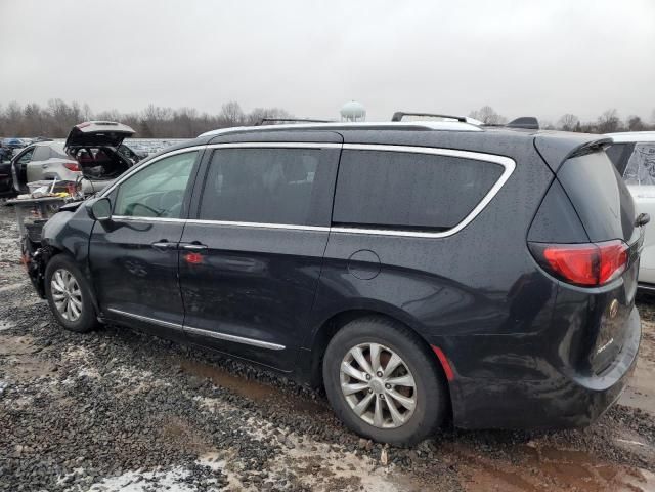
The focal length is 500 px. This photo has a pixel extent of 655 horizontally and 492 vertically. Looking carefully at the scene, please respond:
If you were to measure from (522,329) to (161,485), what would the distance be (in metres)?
1.97

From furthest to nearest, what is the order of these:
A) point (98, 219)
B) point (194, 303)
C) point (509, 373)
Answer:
1. point (98, 219)
2. point (194, 303)
3. point (509, 373)

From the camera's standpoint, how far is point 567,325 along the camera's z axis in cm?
225

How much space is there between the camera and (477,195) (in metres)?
2.46

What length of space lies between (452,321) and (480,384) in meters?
0.35

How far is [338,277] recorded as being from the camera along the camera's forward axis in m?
2.74

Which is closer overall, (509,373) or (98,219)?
(509,373)

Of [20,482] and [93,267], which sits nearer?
[20,482]

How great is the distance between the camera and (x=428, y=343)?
101 inches

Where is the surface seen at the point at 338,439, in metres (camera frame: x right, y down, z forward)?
(0.06, 1.14, 2.96)

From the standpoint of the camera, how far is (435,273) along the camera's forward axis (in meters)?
2.46

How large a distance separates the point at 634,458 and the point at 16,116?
3334 inches

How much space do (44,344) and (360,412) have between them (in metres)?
3.10

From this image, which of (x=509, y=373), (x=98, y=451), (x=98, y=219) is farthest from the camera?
(x=98, y=219)

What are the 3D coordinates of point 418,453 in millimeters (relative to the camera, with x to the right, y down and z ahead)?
(504, 1152, 2783)

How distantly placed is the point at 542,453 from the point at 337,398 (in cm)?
119

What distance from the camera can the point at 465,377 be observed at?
97.6 inches

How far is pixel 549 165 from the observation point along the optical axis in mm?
2340

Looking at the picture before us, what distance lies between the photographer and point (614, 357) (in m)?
2.61

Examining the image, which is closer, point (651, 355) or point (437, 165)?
point (437, 165)

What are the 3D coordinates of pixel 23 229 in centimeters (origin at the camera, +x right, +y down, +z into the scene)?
(-361, -20, 594)

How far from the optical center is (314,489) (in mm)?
2549

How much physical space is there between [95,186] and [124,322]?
6200 mm
